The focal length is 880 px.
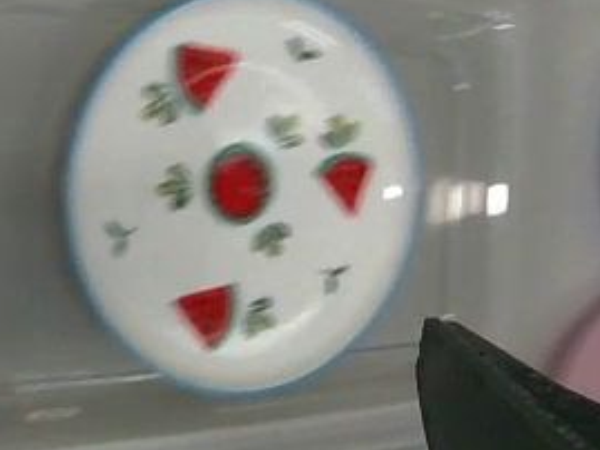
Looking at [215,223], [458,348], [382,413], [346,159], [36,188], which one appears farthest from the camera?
[382,413]

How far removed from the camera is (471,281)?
1.837 ft

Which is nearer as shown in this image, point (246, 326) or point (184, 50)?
point (184, 50)

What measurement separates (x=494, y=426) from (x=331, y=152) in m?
0.372

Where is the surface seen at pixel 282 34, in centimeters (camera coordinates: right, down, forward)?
(-1.0, -9.7, 44.9)

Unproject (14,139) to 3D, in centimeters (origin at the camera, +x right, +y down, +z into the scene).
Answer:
(-13.0, -3.9, 39.0)

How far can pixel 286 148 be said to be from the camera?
46.0 centimetres

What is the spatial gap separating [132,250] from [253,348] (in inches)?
3.33

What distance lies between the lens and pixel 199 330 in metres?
0.437

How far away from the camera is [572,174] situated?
60.6cm

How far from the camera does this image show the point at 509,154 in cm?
57.0

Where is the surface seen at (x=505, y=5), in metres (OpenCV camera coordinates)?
(0.126, -0.136, 0.558)

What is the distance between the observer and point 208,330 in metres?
0.439

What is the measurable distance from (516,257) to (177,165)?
25.7cm

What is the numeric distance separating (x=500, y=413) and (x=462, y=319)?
0.460m

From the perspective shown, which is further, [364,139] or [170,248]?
[364,139]

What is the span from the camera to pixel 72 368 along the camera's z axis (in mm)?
414

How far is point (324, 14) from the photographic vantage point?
1.492 ft

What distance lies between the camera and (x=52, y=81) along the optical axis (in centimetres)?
39.8

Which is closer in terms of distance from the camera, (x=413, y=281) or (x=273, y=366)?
(x=273, y=366)

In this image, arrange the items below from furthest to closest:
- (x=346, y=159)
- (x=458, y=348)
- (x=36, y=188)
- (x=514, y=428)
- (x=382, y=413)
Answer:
(x=382, y=413) > (x=346, y=159) > (x=36, y=188) > (x=458, y=348) > (x=514, y=428)

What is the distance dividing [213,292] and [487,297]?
0.679 feet

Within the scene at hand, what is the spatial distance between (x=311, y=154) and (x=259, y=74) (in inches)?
2.06
